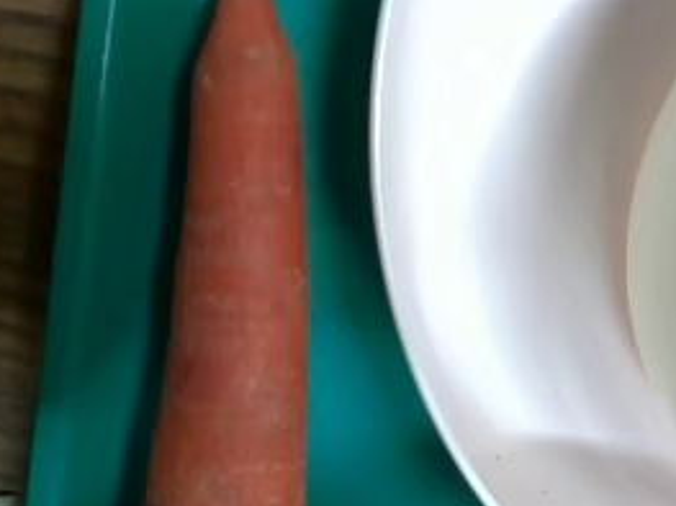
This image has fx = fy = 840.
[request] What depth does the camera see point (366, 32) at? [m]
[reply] Maybe 0.138 m.
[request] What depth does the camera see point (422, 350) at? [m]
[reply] Maybe 0.127 m.
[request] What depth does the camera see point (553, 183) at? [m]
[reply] Maybe 0.142 m.
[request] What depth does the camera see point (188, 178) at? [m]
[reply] Maybe 0.123 m.
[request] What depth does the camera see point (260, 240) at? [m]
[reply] Maybe 0.119 m.
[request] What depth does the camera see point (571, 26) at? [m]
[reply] Maybe 0.141 m.
